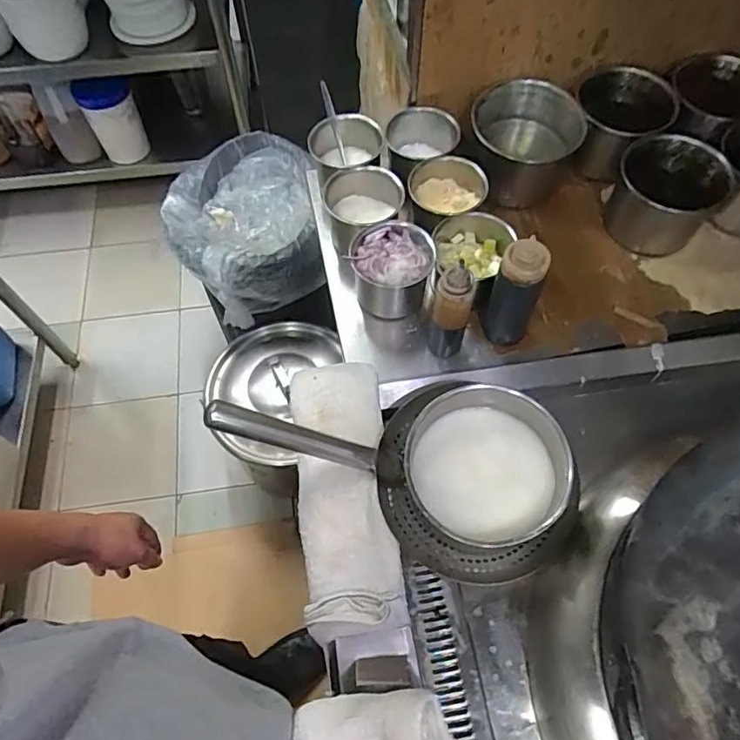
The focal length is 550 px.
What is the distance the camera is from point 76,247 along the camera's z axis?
1.821 metres

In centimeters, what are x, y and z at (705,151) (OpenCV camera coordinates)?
(48.8, -31.6, 81.1)

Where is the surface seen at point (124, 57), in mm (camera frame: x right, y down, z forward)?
(-646, -823, 1478)

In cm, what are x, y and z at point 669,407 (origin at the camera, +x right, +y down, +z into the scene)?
(41.2, 5.2, 75.4)

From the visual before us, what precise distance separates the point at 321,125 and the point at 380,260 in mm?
296

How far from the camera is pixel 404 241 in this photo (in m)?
0.774

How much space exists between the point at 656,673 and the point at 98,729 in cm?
40.7

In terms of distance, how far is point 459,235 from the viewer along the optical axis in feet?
2.722

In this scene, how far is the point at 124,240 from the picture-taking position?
1830mm

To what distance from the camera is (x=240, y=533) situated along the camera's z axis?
1.361m

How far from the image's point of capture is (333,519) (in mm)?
626

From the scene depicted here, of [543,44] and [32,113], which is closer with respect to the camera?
[543,44]

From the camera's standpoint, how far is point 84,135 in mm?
1687

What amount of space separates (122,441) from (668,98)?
150.5 centimetres

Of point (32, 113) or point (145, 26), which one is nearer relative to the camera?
point (145, 26)

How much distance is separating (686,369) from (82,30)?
5.409ft

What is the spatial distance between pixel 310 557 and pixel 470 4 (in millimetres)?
755

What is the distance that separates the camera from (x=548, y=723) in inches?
22.53

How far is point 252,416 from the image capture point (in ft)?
1.951

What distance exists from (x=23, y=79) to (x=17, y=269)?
0.562 meters

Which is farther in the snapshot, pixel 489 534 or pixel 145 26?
pixel 145 26

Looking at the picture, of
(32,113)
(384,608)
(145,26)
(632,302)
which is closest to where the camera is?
(384,608)

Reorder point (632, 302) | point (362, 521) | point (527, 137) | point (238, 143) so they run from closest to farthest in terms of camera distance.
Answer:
point (362, 521) < point (632, 302) < point (527, 137) < point (238, 143)
